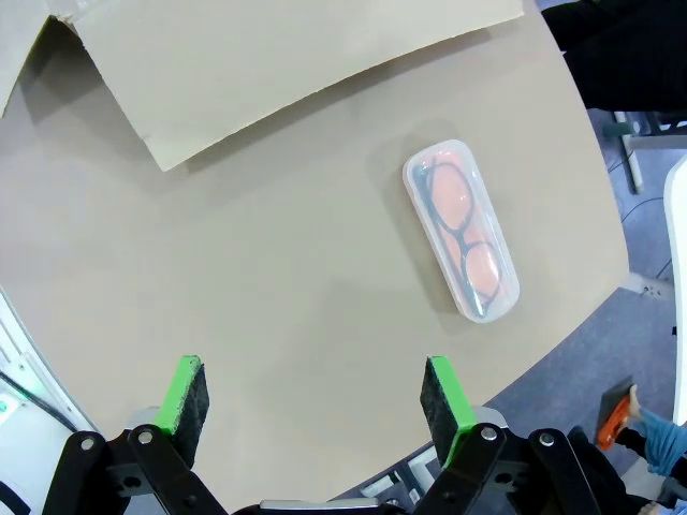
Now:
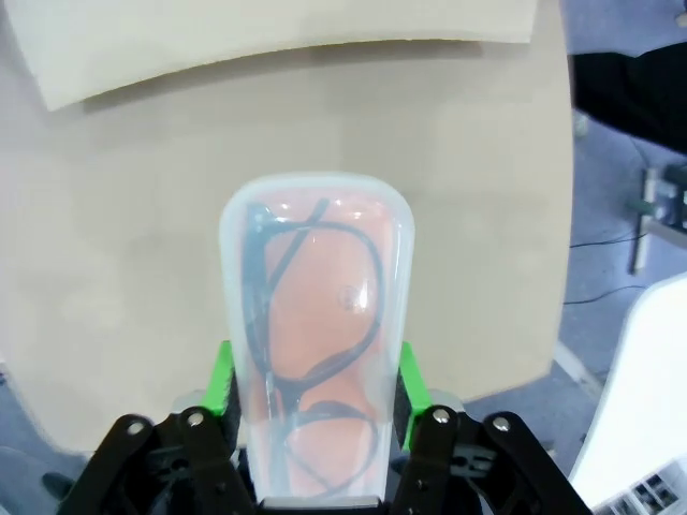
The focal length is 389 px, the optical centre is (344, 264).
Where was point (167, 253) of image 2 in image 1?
[311, 280]
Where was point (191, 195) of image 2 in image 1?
[319, 218]
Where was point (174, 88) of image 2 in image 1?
[273, 129]
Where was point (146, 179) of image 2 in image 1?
[272, 218]
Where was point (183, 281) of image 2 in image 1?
[332, 302]
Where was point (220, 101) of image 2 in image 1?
[319, 128]
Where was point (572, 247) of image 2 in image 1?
hidden
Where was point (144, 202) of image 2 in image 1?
[276, 239]
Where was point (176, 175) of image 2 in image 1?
[300, 204]
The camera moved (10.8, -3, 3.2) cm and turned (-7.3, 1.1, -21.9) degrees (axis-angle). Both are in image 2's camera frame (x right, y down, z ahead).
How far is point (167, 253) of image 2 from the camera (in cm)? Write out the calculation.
Match in image 1: (311, 280)
Lens distortion: too large to triangulate
Depth: about 28.0 cm
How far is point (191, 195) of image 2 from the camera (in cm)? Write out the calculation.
Match in image 1: (319, 218)
Lens distortion: too large to triangulate
Depth: about 26.6 cm
